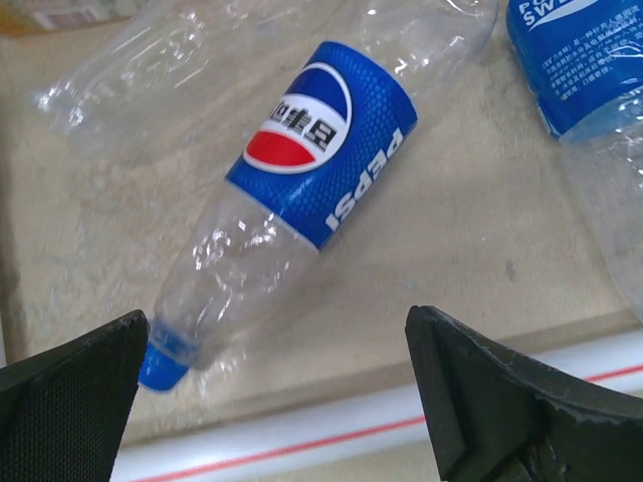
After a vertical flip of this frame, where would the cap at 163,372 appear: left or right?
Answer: left
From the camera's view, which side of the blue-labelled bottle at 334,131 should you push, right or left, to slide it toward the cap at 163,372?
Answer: right
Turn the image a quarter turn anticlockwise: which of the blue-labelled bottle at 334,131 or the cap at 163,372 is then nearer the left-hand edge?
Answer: the blue-labelled bottle
